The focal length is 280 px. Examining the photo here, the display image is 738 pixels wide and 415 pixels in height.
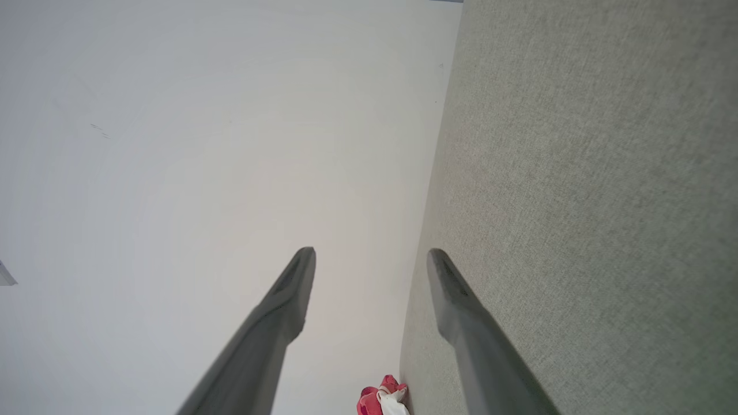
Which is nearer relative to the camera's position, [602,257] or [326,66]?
[602,257]

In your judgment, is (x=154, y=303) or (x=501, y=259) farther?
(x=154, y=303)

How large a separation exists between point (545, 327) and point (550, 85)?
14.2cm

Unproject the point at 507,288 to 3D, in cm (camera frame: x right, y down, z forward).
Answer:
(9.9, 4.2, 20.3)

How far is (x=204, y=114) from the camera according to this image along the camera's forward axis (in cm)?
55.7

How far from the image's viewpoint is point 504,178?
0.675 feet

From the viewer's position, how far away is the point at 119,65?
499mm

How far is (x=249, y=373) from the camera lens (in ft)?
0.20

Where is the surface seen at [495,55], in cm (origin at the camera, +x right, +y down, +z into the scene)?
(9.9, -13.7, 22.1)

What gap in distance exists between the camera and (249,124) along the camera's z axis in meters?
0.57

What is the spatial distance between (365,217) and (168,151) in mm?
451

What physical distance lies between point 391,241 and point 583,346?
0.62 m

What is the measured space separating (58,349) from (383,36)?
51.76 inches

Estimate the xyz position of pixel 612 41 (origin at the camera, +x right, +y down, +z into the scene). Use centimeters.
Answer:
(11.0, -8.5, 12.3)

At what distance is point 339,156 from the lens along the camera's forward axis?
625mm

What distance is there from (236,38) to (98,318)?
87.4 centimetres

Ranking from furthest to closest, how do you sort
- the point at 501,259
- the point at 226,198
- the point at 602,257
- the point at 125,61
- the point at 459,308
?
the point at 226,198
the point at 125,61
the point at 501,259
the point at 602,257
the point at 459,308

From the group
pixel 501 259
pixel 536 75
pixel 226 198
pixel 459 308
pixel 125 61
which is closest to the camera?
pixel 459 308

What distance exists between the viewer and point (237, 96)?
1.791ft

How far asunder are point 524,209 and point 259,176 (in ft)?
1.89

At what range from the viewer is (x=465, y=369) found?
74mm

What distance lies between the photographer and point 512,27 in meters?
0.20

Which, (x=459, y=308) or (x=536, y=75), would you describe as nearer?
(x=459, y=308)
